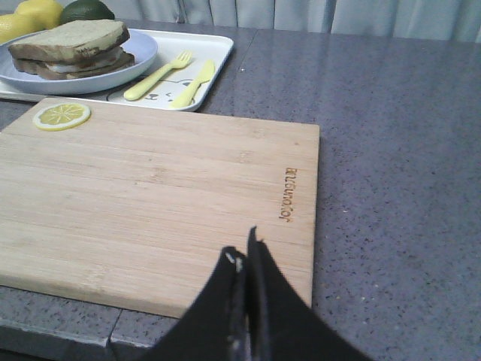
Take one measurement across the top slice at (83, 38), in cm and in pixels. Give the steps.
Physical size: about 13.4 cm
Endpoints: (25, 58), (125, 25)
Size in the image = sqrt((125 - 25)^2 + (58 - 25)^2) = 105 px
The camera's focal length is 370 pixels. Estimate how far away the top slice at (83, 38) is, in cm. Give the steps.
Distance from the camera = focal length * physical size / size in the image = 370 * 13.4 / 105 = 47.2 cm
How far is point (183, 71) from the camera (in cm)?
55.1
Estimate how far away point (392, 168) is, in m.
0.375
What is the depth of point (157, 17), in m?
0.757
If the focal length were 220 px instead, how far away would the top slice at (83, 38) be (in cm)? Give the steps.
Distance from the camera = focal length * physical size / size in the image = 220 * 13.4 / 105 = 28.1 cm
